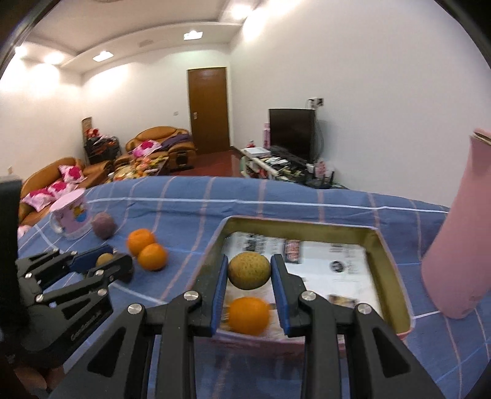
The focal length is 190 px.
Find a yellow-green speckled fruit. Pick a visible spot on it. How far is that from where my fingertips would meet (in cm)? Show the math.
Where the fingertips would meet: pixel (249, 263), depth ≈ 12.9 cm
Yellow-green speckled fruit: pixel (249, 271), depth ≈ 10.9 cm
Ahead = object depth − fingertip depth = 10.9 − 12.9 = -2.0 cm
Right of the fingertips ≈ 0.0 cm
Down from the fingertips ≈ 0.0 cm
Distance = √(ahead² + right² + down²) = √((-2.0)² + 0.0² + 0.0²) = 2.0 cm
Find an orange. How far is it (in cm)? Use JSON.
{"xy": [249, 315], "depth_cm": 14.1}
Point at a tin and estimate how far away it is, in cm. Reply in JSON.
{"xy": [390, 260], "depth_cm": 15.6}
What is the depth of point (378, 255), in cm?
19.2
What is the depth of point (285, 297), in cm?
7.8
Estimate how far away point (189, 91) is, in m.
3.47
